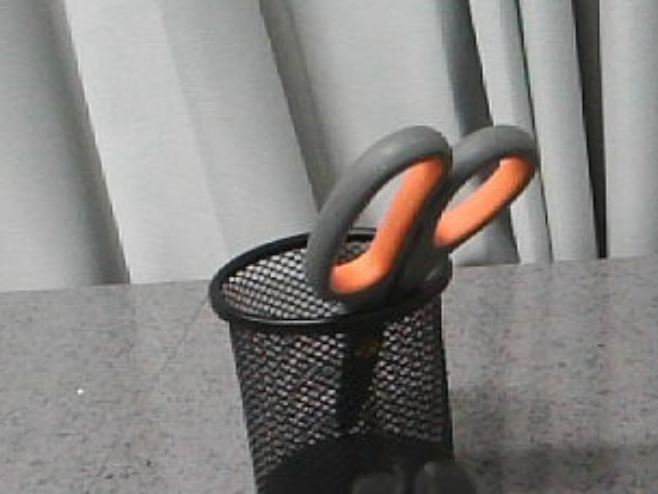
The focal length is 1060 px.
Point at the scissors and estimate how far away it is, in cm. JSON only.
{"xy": [423, 228], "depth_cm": 32.6}
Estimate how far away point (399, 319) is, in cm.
35.5
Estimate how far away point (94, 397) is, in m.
0.521
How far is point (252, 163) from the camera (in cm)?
63.2
